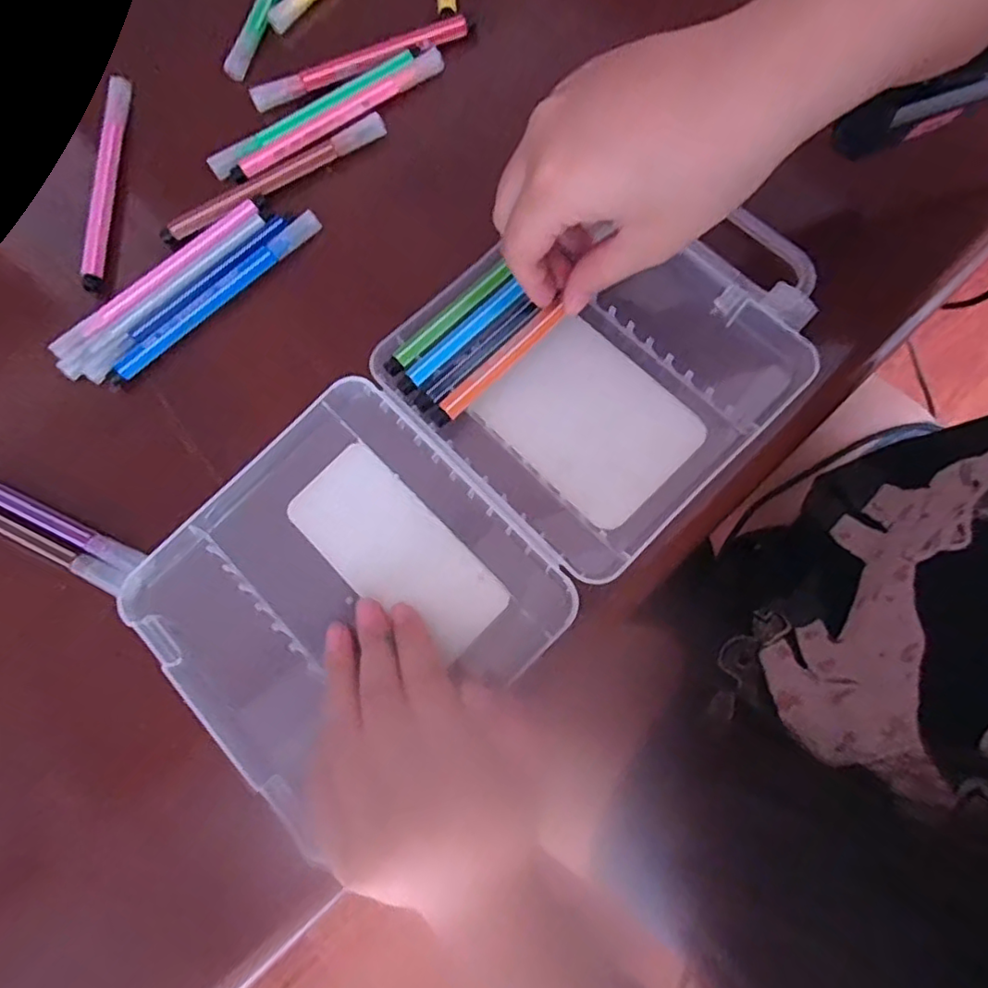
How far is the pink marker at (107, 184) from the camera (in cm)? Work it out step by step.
Edge pixels: (121, 75), (89, 291)
Actual span parallel to the image plane ≈ 12.3 cm
Apparent span = √((121 - 89)² + (291 - 75)²) = 218 px
Focal length ≈ 600 px
Distance from the camera = focal length · actual span / apparent span = 600 · 12.3 / 218 = 33.9 cm
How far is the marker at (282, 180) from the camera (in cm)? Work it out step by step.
Edge pixels: (163, 238), (384, 121)
Actual span parallel to the image plane ≈ 13.6 cm
Apparent span = √((384 - 163)² + (238 - 121)²) = 250 px
Distance from the camera = focal length · actual span / apparent span = 600 · 13.6 / 250 = 32.6 cm
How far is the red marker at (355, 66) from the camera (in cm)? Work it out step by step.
Edge pixels: (252, 102), (467, 23)
Actual span parallel to the image plane ≈ 13.2 cm
Apparent span = √((467 - 252)² + (102 - 23)²) = 229 px
Distance from the camera = focal length · actual span / apparent span = 600 · 13.2 / 229 = 34.6 cm
